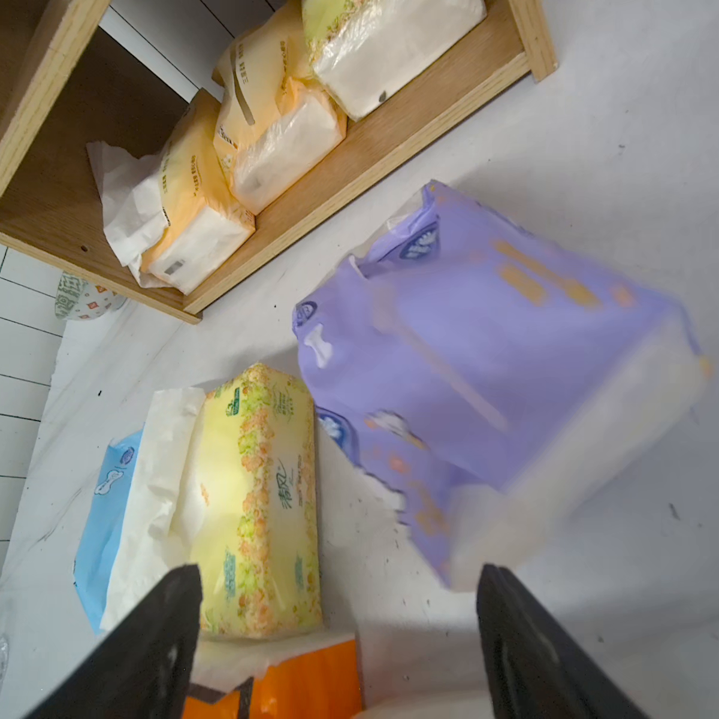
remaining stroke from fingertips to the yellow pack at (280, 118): 22.9 cm
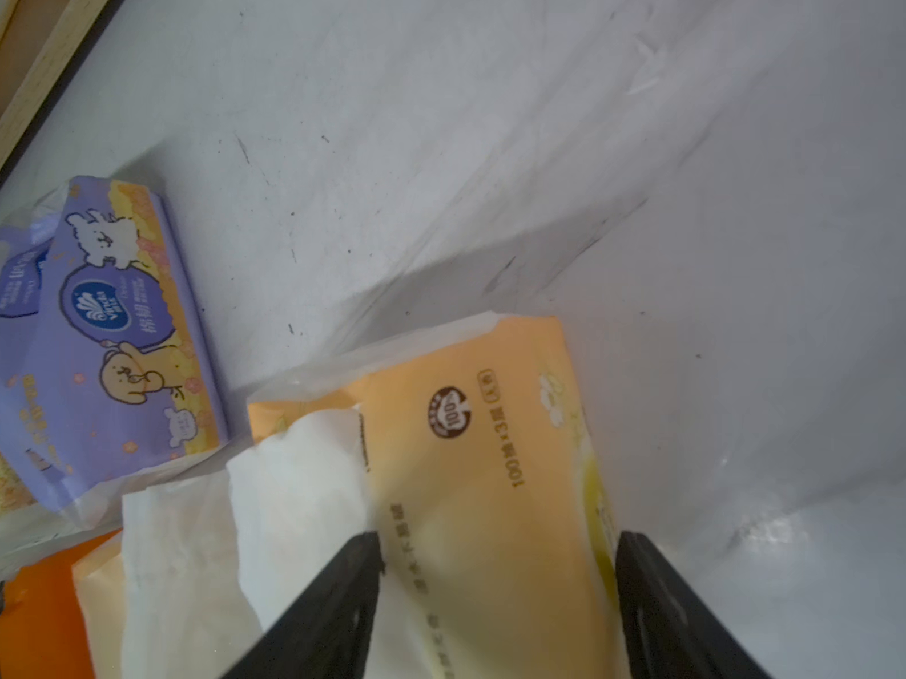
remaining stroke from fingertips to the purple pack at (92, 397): 6.3 cm
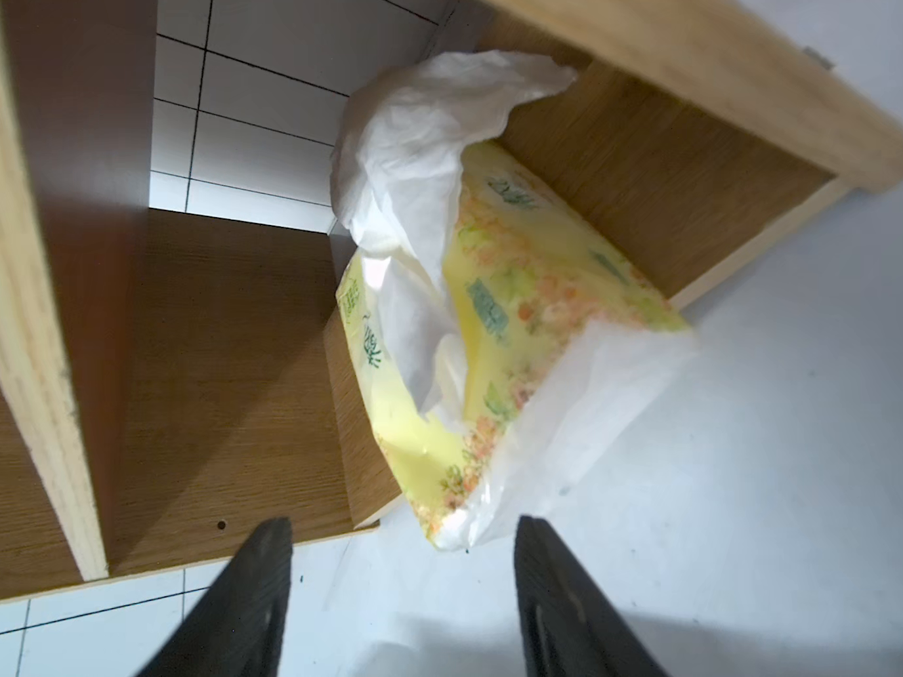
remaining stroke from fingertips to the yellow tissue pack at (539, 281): 3.9 cm
